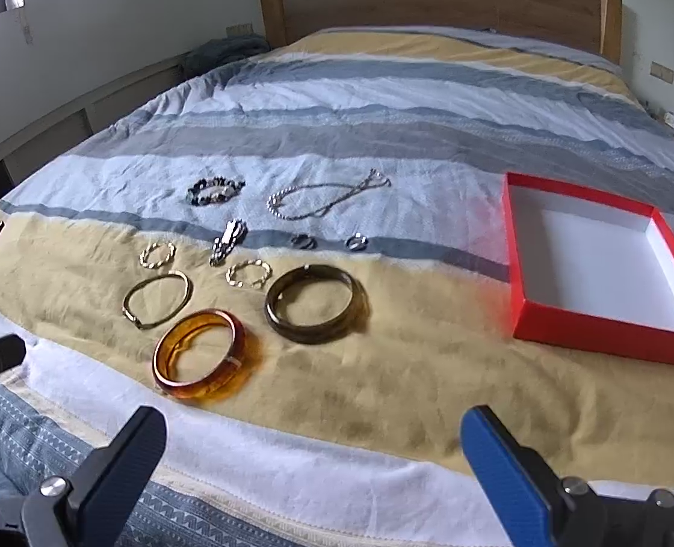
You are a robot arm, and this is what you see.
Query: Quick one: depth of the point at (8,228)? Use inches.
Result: Roughly 17.2 in.
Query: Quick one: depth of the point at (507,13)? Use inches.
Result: Roughly 50.5 in.
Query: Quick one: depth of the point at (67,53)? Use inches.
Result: Roughly 40.3 in.
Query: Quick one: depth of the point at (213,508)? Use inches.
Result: Roughly 6.1 in.
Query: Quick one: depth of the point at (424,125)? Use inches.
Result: Roughly 22.1 in.
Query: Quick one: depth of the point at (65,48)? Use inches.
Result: Roughly 39.4 in.
